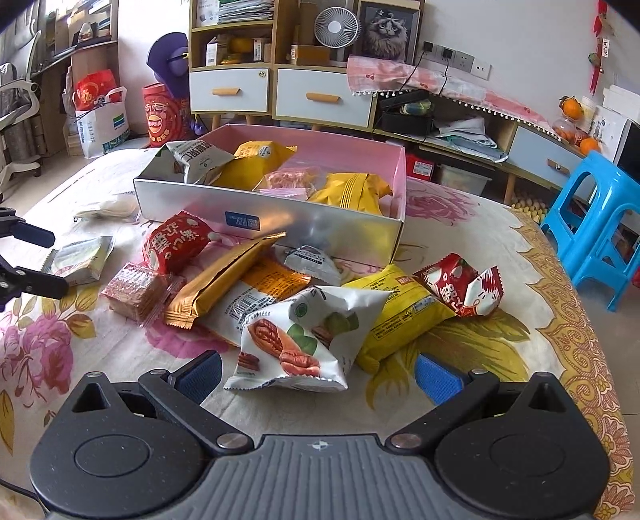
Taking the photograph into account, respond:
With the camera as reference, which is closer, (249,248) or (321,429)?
(321,429)

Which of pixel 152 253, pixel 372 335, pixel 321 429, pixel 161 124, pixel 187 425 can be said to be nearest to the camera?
pixel 187 425

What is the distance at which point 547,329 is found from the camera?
0.201 metres

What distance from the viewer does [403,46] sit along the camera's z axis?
91.0 centimetres

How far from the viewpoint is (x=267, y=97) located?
0.963 m

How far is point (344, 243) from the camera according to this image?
228 mm

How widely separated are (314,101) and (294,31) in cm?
35.9

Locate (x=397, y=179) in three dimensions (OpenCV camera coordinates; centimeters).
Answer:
(8.5, -11.6, 31.1)

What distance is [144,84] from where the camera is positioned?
1.173m

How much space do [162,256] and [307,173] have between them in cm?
14.1

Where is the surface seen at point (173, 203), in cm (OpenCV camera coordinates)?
(-13.5, -7.2, 24.0)

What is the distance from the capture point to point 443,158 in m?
1.002

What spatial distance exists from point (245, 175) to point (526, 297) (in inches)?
11.47

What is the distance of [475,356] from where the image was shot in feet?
0.594

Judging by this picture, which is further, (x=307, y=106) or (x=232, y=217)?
(x=307, y=106)

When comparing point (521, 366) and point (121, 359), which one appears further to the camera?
point (521, 366)

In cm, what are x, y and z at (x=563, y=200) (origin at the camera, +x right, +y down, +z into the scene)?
(91.1, -30.9, 81.1)

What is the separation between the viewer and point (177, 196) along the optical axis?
0.234 meters

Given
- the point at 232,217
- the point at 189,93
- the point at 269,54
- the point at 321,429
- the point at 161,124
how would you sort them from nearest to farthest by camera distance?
the point at 321,429 < the point at 232,217 < the point at 269,54 < the point at 189,93 < the point at 161,124

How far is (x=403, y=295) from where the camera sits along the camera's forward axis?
0.186m

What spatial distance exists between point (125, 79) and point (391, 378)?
201.6cm

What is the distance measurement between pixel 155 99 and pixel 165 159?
1.266 meters

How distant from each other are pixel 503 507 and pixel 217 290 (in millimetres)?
177
